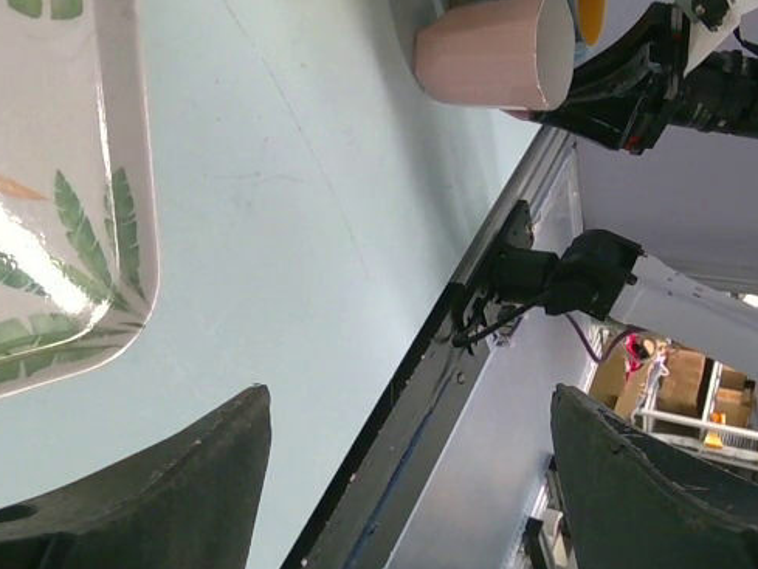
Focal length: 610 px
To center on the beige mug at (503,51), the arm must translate right.
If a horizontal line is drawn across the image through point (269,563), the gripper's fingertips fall above it.
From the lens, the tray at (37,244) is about 10.2 inches away.
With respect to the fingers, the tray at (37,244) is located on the left.
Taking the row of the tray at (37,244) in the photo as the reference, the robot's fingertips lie below it.
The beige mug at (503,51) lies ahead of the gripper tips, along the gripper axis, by 14.0 inches.
